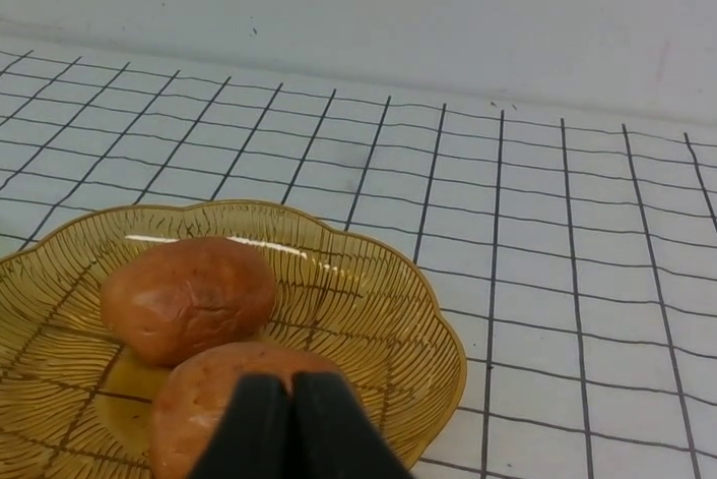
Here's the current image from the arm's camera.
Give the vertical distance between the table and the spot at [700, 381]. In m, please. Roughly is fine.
Approx. 0.00 meters.
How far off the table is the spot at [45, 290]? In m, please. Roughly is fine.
Approx. 0.02 meters.
